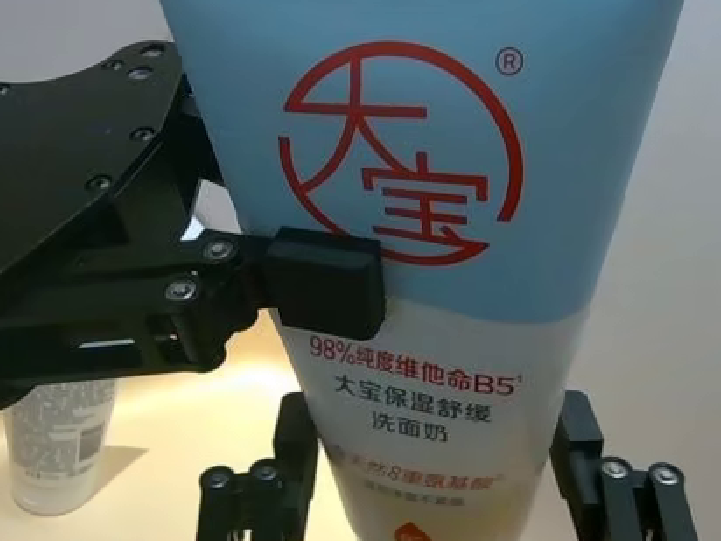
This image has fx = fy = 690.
Looking through the camera, the spot at (149, 119) is about 5.6 inches away.
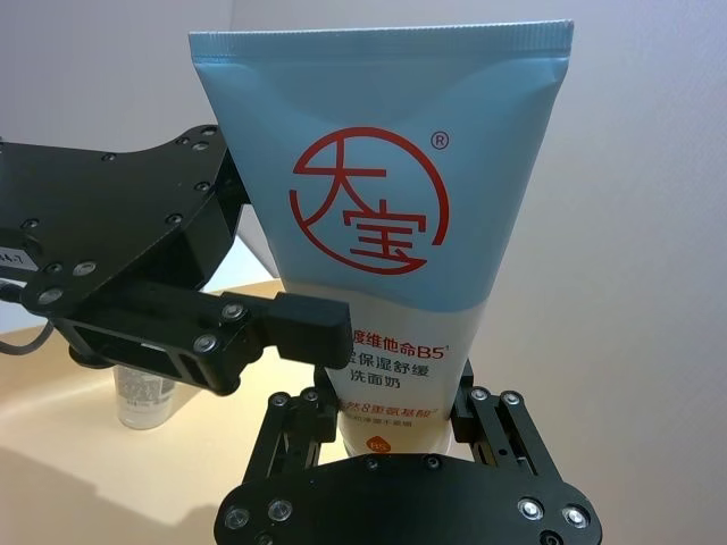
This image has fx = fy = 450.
Looking through the camera, the held tube at (386, 204) is about 4.1 inches away.
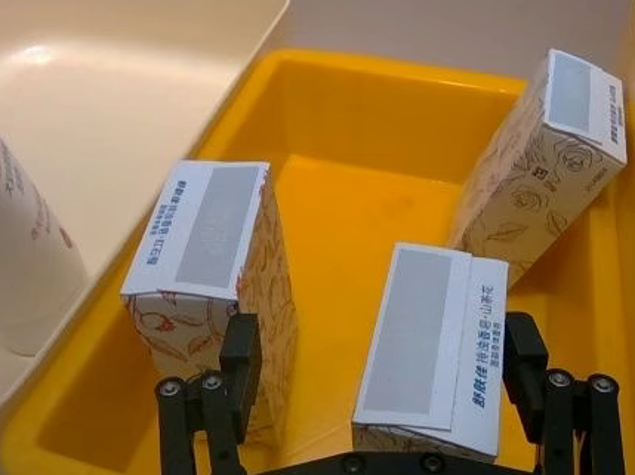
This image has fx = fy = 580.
Looking through the camera, the spot at (363, 6) is about 16.0 inches away.
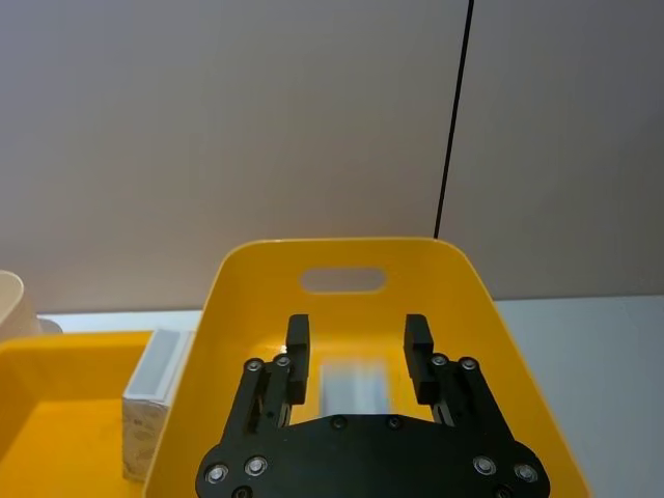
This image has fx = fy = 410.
Looking through the camera, the blurred white carton at (353, 385) is about 14.8 inches away.
